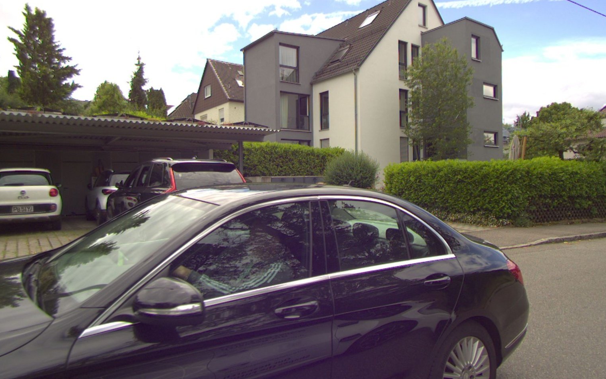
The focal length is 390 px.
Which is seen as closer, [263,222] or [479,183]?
[263,222]

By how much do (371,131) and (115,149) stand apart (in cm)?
1408

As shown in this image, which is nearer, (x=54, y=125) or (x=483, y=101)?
(x=54, y=125)

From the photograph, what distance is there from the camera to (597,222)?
13.3 meters

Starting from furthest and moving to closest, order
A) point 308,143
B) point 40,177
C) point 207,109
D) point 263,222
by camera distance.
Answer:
point 207,109 > point 308,143 > point 40,177 > point 263,222

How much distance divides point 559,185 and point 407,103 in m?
10.1

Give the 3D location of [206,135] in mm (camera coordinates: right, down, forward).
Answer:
(-3522, -1898, 14044)

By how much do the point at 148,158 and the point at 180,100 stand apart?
123 ft

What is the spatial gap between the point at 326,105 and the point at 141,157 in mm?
11929

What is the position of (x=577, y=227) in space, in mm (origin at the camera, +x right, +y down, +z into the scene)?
(7608, 1020, 11534)

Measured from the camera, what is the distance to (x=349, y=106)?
75.8 feet

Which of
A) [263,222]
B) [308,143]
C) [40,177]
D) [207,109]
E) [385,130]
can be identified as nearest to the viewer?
[263,222]

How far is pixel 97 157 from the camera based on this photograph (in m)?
15.3

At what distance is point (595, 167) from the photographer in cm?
1477

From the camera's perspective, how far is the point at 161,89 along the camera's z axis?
135ft

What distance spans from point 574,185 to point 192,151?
14.9 metres

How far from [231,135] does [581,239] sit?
1099 cm

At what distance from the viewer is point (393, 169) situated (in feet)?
48.0

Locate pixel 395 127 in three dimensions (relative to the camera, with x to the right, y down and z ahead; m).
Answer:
(5.70, -3.65, 24.63)

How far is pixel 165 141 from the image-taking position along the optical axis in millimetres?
15868

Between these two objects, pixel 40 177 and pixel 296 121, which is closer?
pixel 40 177

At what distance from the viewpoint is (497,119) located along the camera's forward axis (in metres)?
26.1

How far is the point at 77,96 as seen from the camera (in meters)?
27.4
